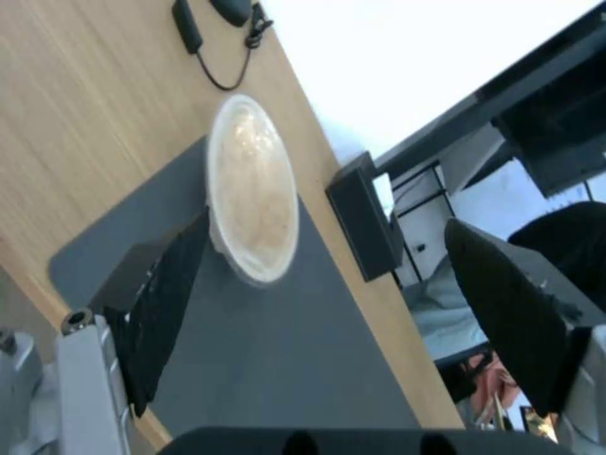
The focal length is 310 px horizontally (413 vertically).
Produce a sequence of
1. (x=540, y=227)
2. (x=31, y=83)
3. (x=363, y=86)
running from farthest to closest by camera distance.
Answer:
1. (x=540, y=227)
2. (x=363, y=86)
3. (x=31, y=83)

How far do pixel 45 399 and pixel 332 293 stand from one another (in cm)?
52.5

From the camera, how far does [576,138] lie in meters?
0.674

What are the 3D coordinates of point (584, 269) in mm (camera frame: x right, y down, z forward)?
(1048, 103, 1125)

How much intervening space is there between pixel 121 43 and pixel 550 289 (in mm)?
435

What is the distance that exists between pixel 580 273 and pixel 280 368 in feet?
4.190

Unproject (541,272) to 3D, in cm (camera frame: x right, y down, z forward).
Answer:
(6.8, 0.9, 8.7)

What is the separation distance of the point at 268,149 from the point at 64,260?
26.3 centimetres

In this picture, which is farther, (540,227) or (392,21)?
(540,227)

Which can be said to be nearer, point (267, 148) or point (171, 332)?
point (171, 332)

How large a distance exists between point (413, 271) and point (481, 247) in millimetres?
3186

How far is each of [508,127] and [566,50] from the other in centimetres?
16.3

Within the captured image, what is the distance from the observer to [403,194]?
2.826m

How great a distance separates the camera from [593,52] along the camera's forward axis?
2.280 ft

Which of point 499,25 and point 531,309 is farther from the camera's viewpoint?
point 499,25

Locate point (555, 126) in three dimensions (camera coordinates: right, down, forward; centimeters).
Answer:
(60.1, -18.9, 71.9)

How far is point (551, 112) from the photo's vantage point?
0.749 metres

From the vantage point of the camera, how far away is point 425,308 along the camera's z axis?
4.955 feet

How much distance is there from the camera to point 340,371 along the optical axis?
1.726 ft

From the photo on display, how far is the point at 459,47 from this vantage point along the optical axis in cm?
64.5

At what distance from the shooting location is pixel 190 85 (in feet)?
1.436

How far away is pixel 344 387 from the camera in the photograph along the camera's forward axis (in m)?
0.523

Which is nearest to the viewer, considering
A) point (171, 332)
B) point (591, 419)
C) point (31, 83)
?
point (591, 419)
